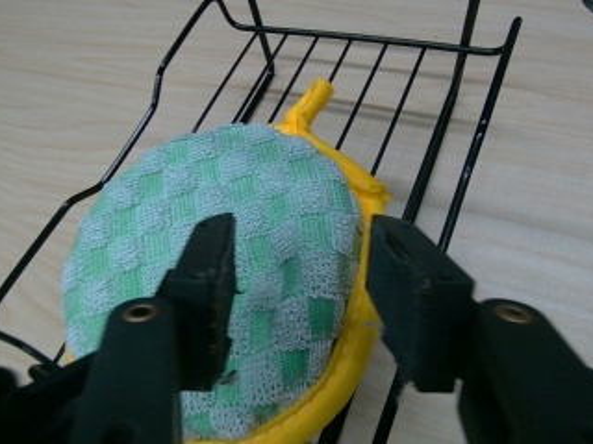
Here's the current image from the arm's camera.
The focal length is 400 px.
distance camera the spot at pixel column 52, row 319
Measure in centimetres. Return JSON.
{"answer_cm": 20.1}
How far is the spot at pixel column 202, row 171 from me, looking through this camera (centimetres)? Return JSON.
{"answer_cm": 14.0}
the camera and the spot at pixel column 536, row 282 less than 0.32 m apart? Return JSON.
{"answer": true}
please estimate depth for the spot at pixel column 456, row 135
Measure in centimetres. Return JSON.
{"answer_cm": 20.2}
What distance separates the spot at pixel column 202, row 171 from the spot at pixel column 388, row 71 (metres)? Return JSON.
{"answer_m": 0.139}
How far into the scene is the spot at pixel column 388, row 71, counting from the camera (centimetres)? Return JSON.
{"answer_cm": 22.8}
